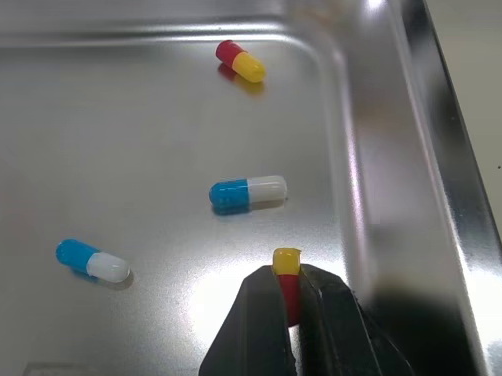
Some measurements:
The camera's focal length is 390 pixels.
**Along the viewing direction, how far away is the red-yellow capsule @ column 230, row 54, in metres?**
Approximately 0.138 metres

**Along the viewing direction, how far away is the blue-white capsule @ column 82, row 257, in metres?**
Approximately 0.105 metres

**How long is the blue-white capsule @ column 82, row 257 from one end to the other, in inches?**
Approximately 0.8 inches

